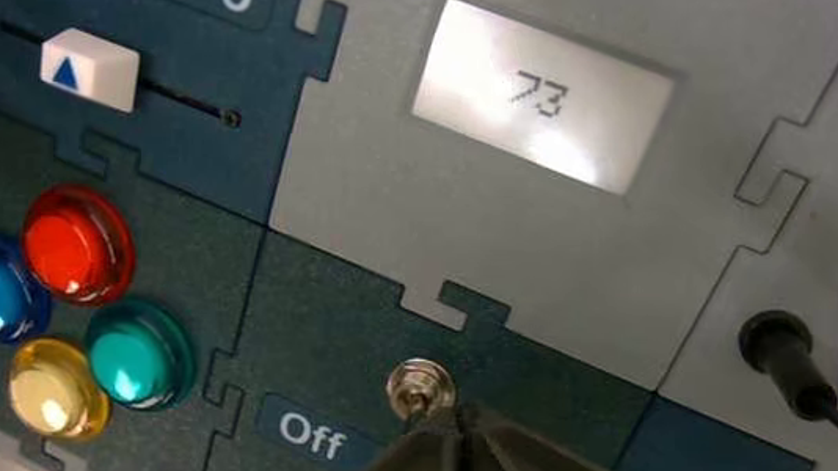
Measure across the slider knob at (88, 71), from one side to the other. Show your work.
Actual size: about 1.5 cm
Opposite edges: (79, 97), (101, 39)
Size in pixels = sqrt((101 - 79)^2 + (97 - 39)^2) = 62 px
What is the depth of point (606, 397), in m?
0.154
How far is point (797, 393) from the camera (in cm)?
11.3
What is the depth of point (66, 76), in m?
0.148
